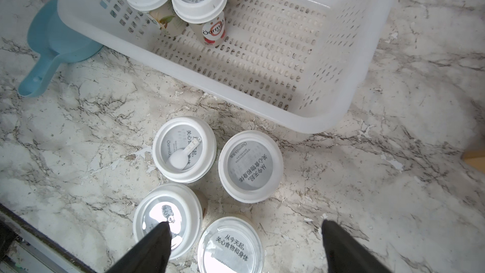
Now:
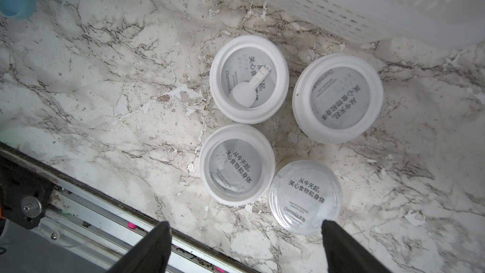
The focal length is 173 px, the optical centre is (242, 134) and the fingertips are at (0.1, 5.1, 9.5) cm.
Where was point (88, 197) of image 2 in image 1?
[44, 250]
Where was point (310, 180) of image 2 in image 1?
[235, 237]
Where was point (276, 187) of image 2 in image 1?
[205, 243]
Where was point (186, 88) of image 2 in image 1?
[150, 149]
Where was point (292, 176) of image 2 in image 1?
[220, 232]
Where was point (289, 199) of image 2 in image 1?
[217, 256]
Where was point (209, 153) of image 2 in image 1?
[143, 209]
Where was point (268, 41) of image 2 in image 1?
[198, 121]
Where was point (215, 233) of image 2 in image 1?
out of view
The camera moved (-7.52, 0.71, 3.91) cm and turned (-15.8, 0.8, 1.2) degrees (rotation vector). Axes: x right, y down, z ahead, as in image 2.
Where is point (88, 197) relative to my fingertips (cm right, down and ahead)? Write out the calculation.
Same point in image 1: (44, 250)
Lens distortion: small, but non-square pixels can throw off triangulation
Estimated depth ≈ 24.6 cm
Right of the camera ≈ -22.0 cm
Down from the camera ≈ 8.4 cm
From the fingertips = (right, down, depth) − fingertips = (-22.0, 8.4, 24.6) − (0.1, 5.1, 9.5) = (-22.1, 3.3, 15.1) cm
Would the fingertips close on that exact spot? no
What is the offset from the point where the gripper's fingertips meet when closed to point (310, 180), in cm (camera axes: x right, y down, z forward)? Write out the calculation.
Same point in image 1: (235, 237)
Lens distortion: small
With the camera's turn undone = (235, 237) rotated by (15.8, -0.8, -1.2) degrees = (235, 180)
Shift in x = 235 − 310 = -75 px
Pixels from centre = 235 − 242 = -7 px
Depth = (focal length × move right − pixels from centre × move ahead) ÷ shift = (173 × (-7.52) − (-7) × 3.91) ÷ (-75) = (-1300.96 − (-27.37)) ÷ (-75) = -1273.59 ÷ (-75) = 17.0 cm
Right of the camera ≈ 6.6 cm
Down from the camera ≈ 4.2 cm
From the fingertips = (right, down, depth) − fingertips = (6.6, 4.2, 17.0) − (0.1, 5.1, 9.5) = (6.5, -0.9, 7.5) cm
Would the fingertips close on that exact spot? no
